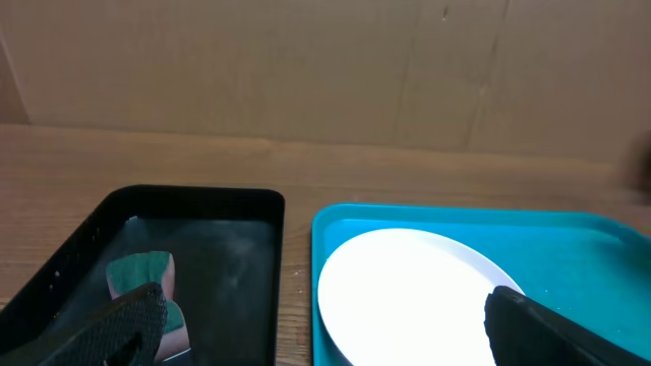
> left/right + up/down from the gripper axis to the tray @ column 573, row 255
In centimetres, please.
28.7 to the right, then 17.2 down
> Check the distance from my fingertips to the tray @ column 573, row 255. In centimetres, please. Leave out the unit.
41.0
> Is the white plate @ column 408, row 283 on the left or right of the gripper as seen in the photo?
right
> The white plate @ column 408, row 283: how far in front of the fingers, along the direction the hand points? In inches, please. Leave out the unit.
6.9
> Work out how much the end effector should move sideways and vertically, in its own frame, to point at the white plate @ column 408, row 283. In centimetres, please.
7.9 to the right, then 15.5 down
